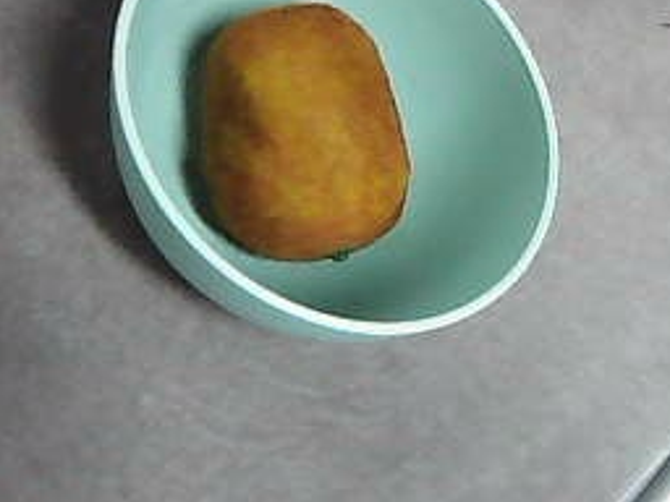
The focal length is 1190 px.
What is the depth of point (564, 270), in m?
0.38
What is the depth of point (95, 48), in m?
0.33
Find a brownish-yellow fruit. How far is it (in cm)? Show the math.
Pixel: (302, 155)
Opposite edges: (266, 12), (326, 253)
Span in pixels = sqrt((326 - 266)^2 + (253 - 12)^2) = 248 px
Physical span: about 6.5 cm
Distance = focal length * physical span / span in pixels = 1190 * 6.5 / 248 = 31.2 cm
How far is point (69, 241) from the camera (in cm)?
31.0
